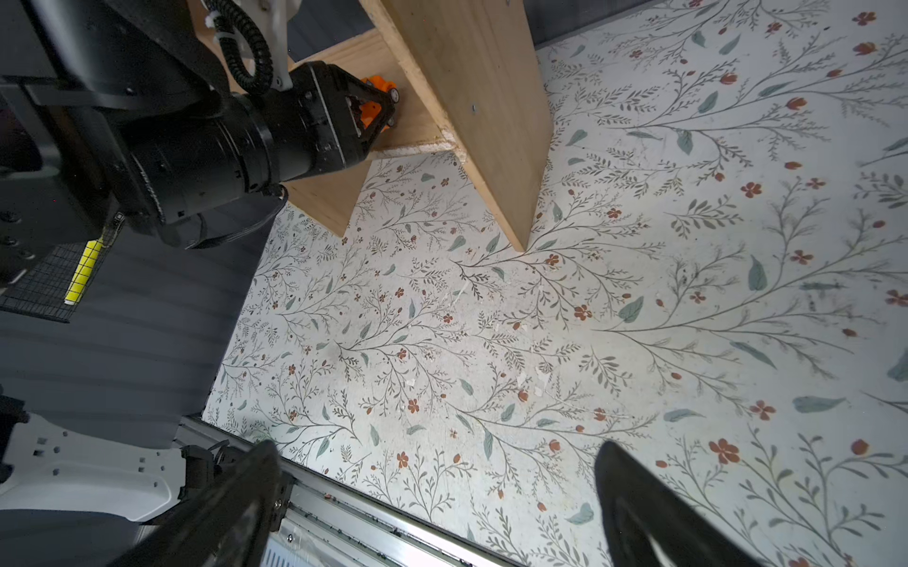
Operator: Is the orange vehicle at (370,109) less than 20 centimetres away from the gripper tips or not?
Robot: No
